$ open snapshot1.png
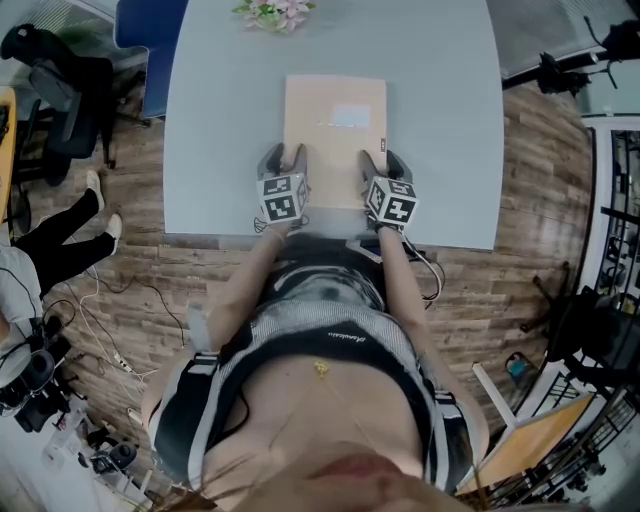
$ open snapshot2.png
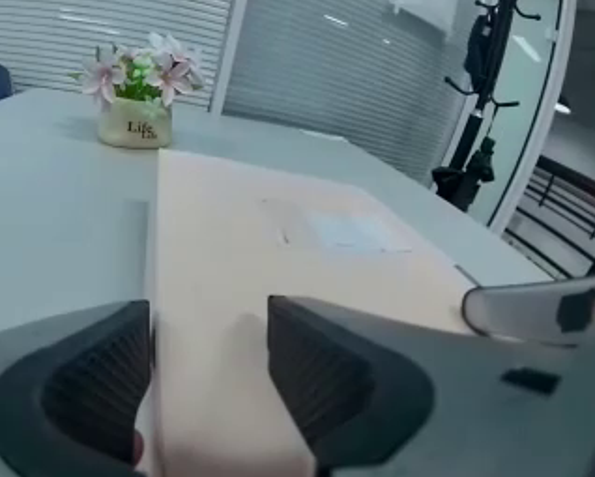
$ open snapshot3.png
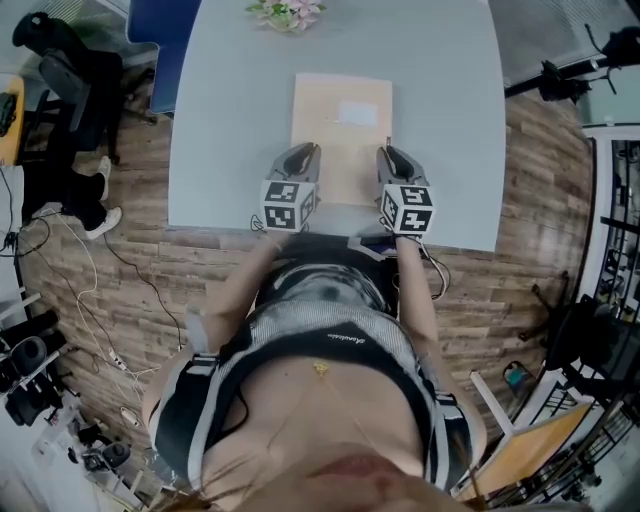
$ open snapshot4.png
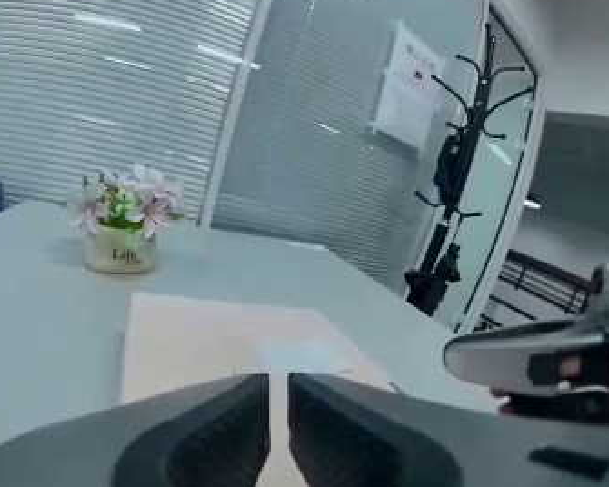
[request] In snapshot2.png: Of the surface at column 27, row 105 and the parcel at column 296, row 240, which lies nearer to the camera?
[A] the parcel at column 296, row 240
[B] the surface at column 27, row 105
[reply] [A]
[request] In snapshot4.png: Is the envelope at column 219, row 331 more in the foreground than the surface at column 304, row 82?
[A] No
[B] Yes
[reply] [B]
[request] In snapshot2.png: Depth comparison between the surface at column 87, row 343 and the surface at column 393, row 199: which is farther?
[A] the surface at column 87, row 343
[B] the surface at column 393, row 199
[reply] [B]
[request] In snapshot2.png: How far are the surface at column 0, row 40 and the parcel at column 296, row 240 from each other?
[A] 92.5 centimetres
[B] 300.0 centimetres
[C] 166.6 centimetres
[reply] [A]
